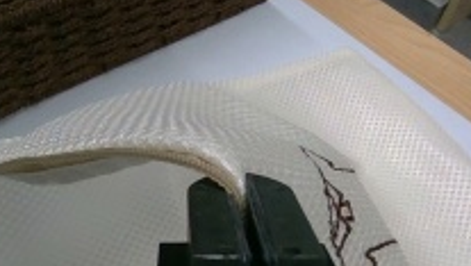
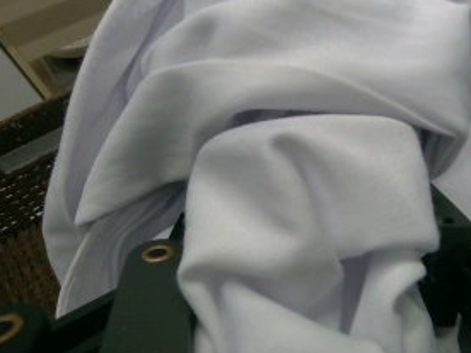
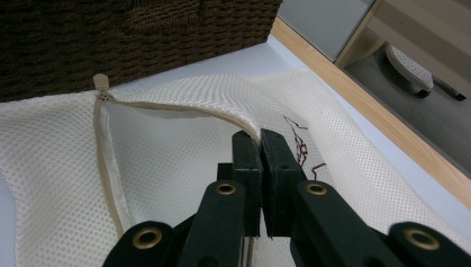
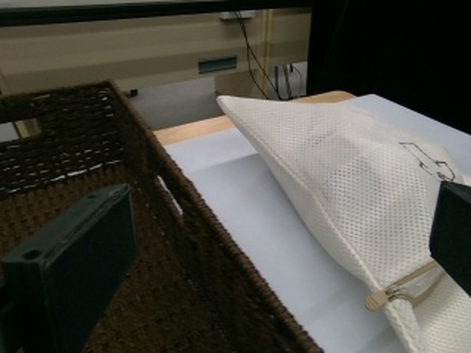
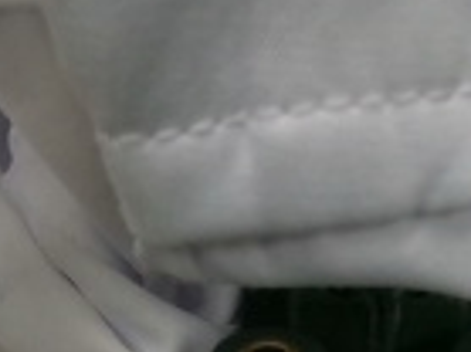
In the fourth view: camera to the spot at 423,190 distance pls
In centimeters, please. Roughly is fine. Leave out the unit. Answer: 28
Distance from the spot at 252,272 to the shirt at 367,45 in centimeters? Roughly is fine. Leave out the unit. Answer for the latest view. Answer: 3
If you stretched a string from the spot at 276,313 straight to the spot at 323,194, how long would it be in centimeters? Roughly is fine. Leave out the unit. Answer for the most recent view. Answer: 2
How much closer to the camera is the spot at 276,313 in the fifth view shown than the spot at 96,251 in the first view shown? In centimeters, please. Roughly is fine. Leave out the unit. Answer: 16
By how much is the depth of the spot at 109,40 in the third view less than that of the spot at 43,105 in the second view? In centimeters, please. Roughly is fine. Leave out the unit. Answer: 12
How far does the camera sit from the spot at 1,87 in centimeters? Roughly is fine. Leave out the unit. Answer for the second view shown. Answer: 130
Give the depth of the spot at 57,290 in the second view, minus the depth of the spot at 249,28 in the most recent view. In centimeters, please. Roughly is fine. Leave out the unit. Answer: 29
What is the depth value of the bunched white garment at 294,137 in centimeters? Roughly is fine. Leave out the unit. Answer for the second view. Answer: 7
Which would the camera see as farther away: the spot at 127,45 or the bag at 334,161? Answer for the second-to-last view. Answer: spot at 127,45
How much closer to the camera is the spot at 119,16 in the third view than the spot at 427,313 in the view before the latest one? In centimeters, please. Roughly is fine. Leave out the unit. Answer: 4
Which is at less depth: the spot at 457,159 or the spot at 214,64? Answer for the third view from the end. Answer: spot at 214,64
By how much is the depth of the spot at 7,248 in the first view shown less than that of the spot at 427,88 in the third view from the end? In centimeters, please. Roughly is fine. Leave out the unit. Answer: 125
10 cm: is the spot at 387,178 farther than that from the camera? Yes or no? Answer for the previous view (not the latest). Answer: Yes.
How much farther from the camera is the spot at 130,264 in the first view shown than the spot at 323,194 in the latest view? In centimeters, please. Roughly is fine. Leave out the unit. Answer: 17
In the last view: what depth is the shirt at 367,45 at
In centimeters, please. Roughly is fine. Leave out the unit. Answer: 7
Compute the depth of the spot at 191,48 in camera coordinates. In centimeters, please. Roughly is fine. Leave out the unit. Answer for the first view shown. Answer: 38
